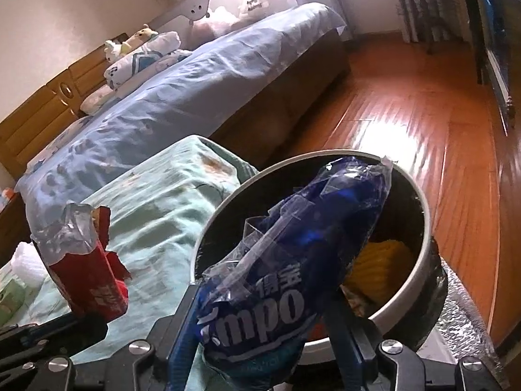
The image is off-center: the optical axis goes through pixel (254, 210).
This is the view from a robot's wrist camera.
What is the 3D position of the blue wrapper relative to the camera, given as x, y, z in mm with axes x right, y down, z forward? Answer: (11, 18, 97)
